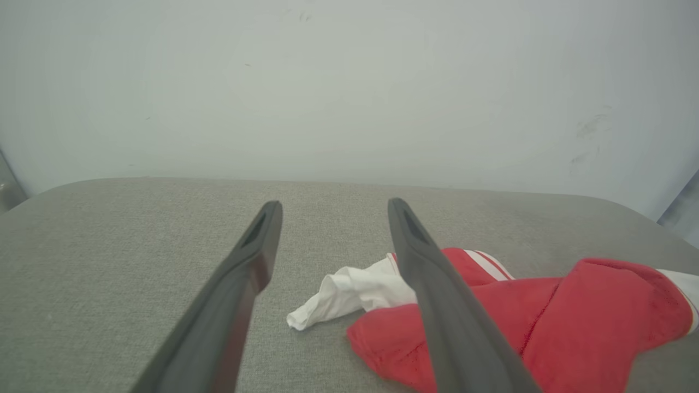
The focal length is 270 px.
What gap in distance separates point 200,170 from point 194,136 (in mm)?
80

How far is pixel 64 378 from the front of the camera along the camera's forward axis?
169mm

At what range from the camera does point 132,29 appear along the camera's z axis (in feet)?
1.513

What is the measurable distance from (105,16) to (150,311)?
1.760 ft

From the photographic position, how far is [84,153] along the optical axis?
1.816 feet

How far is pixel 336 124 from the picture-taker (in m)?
0.587

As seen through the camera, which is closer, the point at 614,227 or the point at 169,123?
the point at 614,227

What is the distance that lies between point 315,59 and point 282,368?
0.506 meters

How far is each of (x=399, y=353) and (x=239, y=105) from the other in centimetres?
52.7

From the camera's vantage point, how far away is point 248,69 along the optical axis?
51.6 cm

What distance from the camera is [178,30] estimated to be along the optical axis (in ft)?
1.548

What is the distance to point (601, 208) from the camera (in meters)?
0.503

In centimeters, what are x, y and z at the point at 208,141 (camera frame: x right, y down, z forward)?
(-30.0, -9.9, 57.3)

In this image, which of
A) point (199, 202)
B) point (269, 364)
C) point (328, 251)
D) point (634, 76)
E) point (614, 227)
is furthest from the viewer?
point (634, 76)

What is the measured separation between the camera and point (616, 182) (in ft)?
2.528

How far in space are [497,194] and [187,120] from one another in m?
0.633

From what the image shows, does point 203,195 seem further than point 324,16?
No

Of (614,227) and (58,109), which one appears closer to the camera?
(614,227)

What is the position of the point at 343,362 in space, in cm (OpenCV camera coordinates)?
(-0.3, 13.5, 20.2)

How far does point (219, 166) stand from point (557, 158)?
861 millimetres

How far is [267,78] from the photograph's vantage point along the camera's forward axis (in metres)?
0.527

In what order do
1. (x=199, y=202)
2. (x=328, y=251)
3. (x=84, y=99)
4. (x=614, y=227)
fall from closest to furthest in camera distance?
(x=328, y=251)
(x=199, y=202)
(x=614, y=227)
(x=84, y=99)

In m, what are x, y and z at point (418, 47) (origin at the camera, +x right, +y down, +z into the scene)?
(0.143, -0.281, 0.532)
